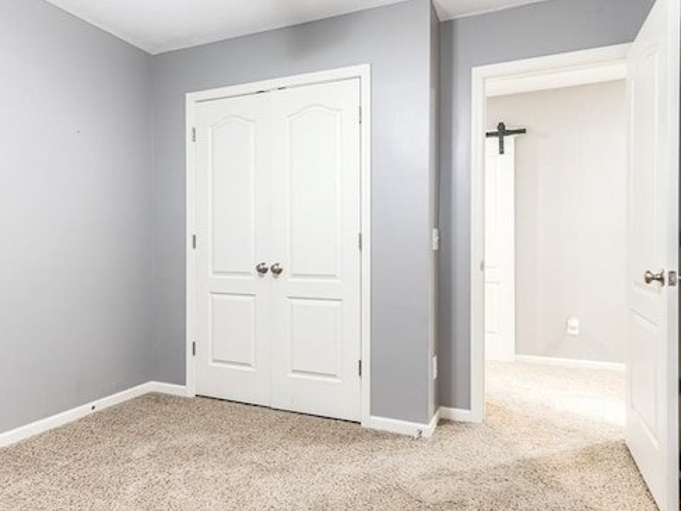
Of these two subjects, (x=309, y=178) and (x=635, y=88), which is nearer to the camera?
(x=635, y=88)

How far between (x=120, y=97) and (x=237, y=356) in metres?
1.88

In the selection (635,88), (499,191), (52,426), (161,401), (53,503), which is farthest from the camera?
(499,191)

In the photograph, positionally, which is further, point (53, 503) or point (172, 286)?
point (172, 286)

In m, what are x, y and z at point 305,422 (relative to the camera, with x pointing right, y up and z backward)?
(-0.21, -0.97, -2.79)

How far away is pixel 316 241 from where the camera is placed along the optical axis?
9.49 ft

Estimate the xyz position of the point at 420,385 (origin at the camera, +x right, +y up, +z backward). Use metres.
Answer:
(0.44, -0.71, -2.64)

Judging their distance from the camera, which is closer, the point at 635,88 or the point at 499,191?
the point at 635,88

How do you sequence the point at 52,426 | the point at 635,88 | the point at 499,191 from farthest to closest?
1. the point at 499,191
2. the point at 52,426
3. the point at 635,88

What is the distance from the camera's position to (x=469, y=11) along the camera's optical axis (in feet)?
9.09

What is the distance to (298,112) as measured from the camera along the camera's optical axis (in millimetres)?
2907

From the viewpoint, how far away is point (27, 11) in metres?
2.51

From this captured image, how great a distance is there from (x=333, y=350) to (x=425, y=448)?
0.75 m

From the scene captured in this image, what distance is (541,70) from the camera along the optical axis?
268cm

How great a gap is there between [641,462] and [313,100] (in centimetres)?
247

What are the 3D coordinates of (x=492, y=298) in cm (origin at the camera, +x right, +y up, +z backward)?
(140, -40, -443)

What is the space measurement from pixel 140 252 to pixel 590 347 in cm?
371

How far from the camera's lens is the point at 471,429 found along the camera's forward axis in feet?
8.93

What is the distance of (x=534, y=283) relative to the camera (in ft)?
14.2

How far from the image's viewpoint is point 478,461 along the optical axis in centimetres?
231

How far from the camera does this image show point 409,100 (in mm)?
2640

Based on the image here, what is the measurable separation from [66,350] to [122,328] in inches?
16.8

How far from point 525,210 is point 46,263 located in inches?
148
